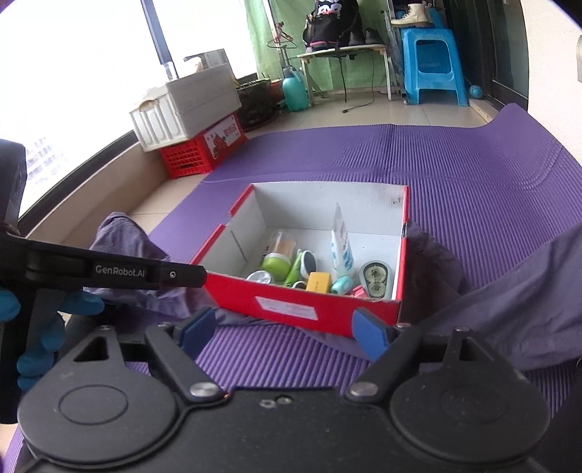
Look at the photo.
Estimate how far from the lens pixel (x=357, y=417) is. Roughly is fine.
=> ~5 centimeters.
how far is it pixel (x=399, y=335) to pixel (x=104, y=206)
Roughly is fine.
=> ~106 centimeters.
What's the 3D distance pixel (x=416, y=205) to pixel (x=270, y=16)? Roughly is fine.
=> ~159 centimeters.
Measure how far pixel (x=357, y=417) and pixel (x=511, y=274) are from each other. Roughly is fine.
=> ~38 centimeters.
Find the distance between pixel (x=169, y=352) and the camera. Roughly is fine.
=> ~7 centimeters.
i need the depth for pixel (x=104, y=206)
Roughly is fine.
=> ~84 centimeters.
From the camera's point of view, how much farther is pixel (x=416, y=205) than pixel (x=399, y=335)? Roughly is fine.
=> ~46 centimeters.
